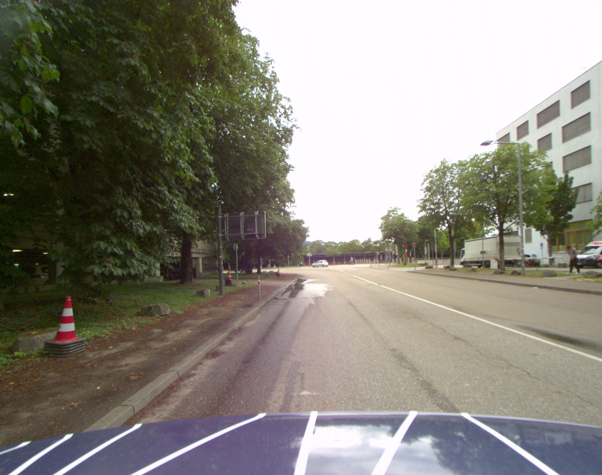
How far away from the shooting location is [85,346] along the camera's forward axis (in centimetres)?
569

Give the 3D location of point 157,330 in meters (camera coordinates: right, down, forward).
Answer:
(-3.55, 2.33, 7.29)

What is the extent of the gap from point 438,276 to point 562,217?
1842 cm

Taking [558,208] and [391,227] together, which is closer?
[558,208]

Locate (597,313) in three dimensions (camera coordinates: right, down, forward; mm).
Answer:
(8183, 2101, 7548)

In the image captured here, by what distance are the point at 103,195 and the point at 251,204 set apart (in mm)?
12979

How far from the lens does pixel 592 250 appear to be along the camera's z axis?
85.5ft

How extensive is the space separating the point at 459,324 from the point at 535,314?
2.70 meters

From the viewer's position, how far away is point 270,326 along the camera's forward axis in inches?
319

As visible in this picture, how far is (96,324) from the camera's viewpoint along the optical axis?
7.61 meters

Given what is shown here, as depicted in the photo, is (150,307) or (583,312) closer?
(583,312)

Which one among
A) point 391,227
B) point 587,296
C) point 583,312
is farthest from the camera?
point 391,227

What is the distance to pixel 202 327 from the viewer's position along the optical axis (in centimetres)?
756

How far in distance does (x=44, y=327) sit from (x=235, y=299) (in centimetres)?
737

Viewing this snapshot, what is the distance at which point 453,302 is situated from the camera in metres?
10.7

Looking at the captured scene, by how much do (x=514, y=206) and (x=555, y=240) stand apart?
15.4 meters

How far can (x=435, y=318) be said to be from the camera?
318 inches

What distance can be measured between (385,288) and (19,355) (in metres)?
15.4

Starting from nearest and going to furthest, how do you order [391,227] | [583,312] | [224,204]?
[583,312], [224,204], [391,227]

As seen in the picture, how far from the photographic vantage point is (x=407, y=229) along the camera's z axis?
43604 millimetres

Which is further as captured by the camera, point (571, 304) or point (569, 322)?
point (571, 304)

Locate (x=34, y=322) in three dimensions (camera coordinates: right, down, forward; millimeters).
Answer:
(-6481, 2090, 7312)

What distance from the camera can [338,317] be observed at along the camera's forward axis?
29.1 ft
